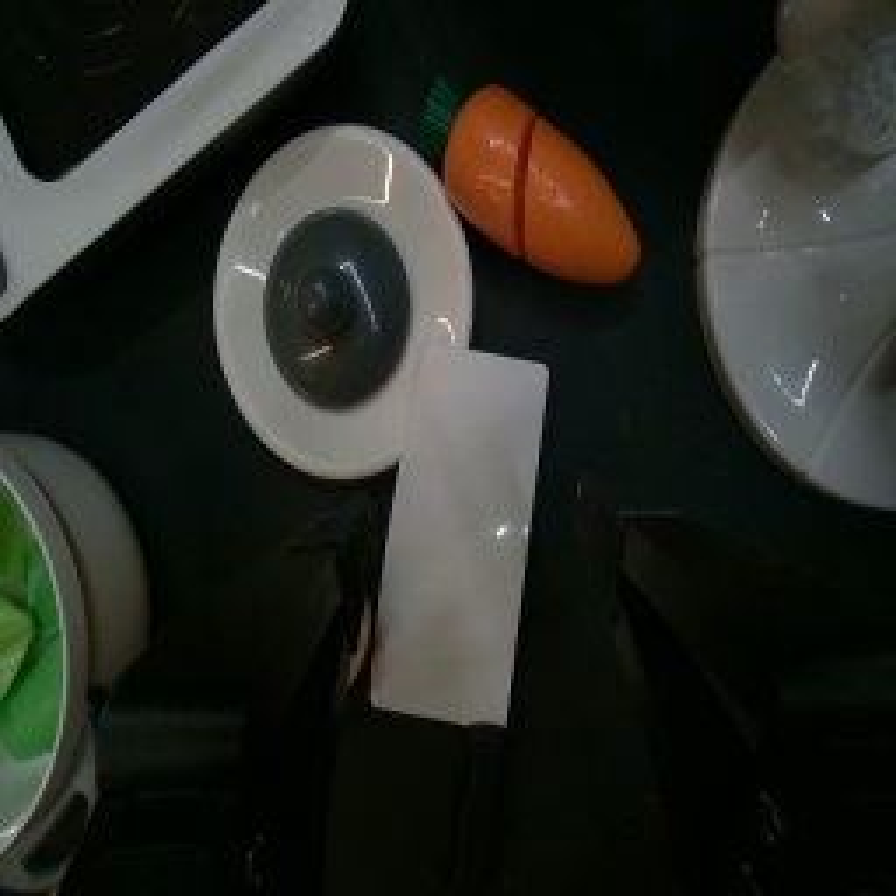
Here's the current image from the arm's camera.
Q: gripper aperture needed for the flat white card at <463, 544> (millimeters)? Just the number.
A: 52
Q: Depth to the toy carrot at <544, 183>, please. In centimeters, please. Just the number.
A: 18.6
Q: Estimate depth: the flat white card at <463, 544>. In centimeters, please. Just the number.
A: 21.0
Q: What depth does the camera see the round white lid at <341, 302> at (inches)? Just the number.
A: 8.0
